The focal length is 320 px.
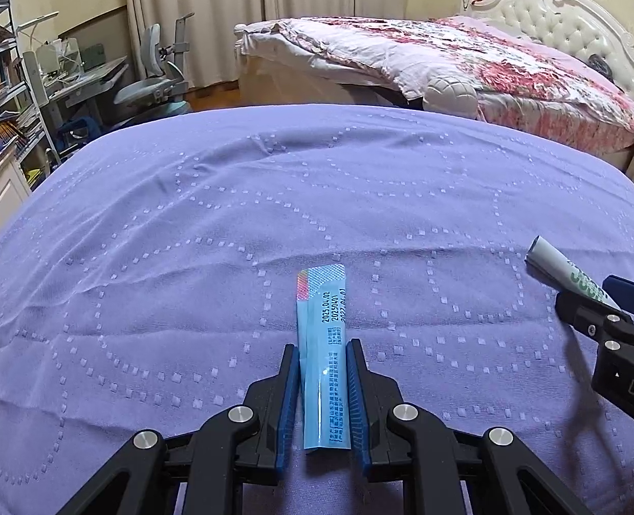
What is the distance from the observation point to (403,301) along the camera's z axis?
14.3cm

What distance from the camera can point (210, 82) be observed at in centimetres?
228.7

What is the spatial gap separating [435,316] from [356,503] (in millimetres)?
89

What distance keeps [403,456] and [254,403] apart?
43 millimetres

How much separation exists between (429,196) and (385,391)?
15.1cm

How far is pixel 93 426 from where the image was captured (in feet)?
0.319

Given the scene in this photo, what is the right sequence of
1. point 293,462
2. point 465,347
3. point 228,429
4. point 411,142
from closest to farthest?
point 228,429, point 293,462, point 465,347, point 411,142

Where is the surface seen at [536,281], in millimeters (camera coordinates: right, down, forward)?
(125, 12, 148)

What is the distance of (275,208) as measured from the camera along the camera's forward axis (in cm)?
19.1

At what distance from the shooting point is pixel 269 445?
6.3 centimetres

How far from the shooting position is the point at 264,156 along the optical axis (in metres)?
0.238

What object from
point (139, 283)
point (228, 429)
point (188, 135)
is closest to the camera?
point (228, 429)

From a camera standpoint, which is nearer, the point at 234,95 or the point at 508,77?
the point at 508,77

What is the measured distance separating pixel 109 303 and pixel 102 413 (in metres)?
0.063

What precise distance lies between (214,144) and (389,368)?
0.226 m

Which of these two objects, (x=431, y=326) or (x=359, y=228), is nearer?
(x=431, y=326)

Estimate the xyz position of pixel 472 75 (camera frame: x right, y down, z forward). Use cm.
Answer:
(29.8, -36.0, 48.2)

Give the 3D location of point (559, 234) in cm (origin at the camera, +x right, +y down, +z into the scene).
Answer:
(17.2, -1.9, 17.4)

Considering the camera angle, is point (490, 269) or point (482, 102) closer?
point (490, 269)

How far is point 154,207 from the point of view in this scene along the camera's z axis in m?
0.198

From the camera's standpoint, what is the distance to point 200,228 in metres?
0.181

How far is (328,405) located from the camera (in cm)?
9.5
